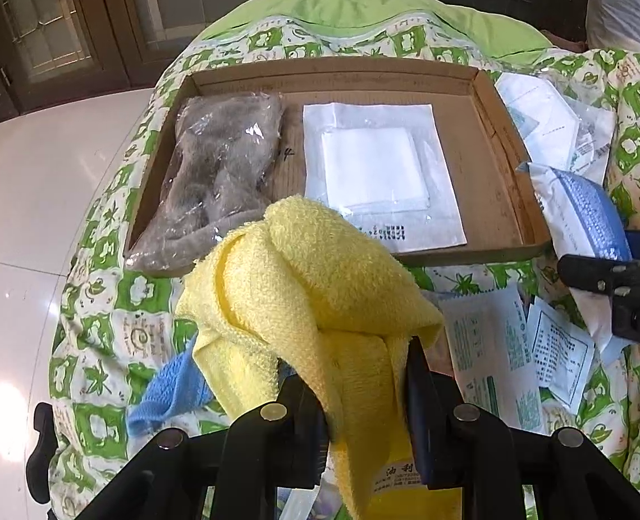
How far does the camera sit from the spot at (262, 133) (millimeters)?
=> 270 mm
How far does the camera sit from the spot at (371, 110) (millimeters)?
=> 284 mm
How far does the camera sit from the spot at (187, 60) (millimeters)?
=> 381 mm
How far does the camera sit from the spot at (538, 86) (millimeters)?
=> 276 mm
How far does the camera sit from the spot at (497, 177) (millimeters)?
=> 272 mm
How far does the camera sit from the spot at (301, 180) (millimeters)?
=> 270 mm
